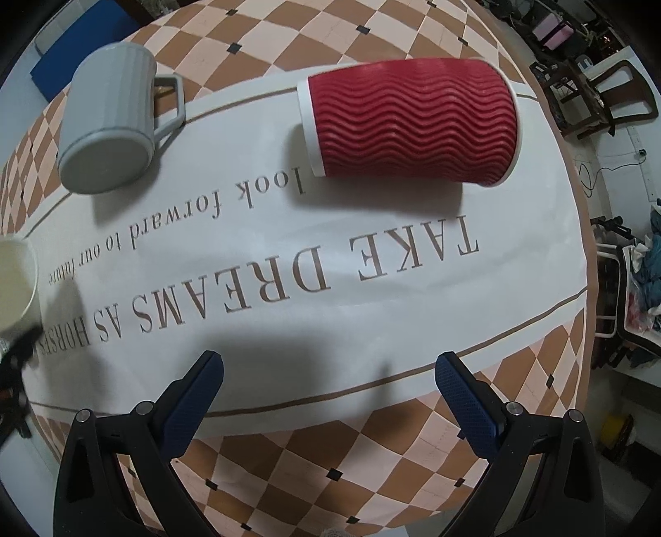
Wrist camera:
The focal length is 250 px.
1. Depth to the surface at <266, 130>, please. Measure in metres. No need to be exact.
approximately 0.17 m
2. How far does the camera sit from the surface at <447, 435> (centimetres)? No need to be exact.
approximately 19 cm
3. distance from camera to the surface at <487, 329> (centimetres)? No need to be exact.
approximately 19 cm
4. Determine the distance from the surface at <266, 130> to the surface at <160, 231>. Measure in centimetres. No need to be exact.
approximately 12 cm
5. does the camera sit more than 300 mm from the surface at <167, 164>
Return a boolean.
false
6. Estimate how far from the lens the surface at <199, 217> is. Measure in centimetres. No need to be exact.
approximately 17 cm
